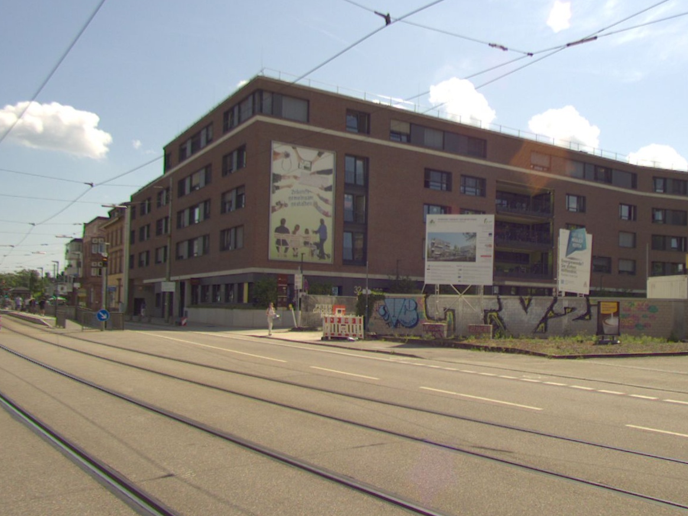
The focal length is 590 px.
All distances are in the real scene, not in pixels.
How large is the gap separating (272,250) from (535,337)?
2308 centimetres

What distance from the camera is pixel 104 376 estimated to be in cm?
1224

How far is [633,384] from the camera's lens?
12301mm

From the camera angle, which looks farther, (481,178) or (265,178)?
(481,178)

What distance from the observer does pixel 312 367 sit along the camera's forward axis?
14378 millimetres

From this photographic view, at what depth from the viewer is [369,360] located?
56.8 ft

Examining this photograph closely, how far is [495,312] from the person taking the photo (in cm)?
2565

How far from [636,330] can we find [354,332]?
1207 cm

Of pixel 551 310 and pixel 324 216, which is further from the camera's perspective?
pixel 324 216

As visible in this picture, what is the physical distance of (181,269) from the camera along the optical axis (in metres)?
57.1

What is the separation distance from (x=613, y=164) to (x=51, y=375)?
195ft

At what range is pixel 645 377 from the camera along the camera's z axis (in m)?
13.3

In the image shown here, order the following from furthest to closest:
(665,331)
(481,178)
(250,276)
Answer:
(481,178) > (250,276) > (665,331)

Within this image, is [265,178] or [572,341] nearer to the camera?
[572,341]

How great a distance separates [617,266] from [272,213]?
1482 inches

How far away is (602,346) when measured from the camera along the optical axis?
1913 centimetres

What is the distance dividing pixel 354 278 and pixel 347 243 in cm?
439

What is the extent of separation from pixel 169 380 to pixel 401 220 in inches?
1480

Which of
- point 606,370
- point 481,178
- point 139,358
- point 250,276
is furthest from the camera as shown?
point 481,178

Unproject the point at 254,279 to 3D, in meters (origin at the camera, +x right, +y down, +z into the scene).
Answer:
(-6.20, 1.52, 42.65)

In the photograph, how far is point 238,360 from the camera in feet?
51.9

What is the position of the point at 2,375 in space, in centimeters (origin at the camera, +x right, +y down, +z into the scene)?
(-661, 225, 1239)

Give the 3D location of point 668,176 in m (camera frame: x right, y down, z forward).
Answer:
(36.10, -8.97, 62.36)
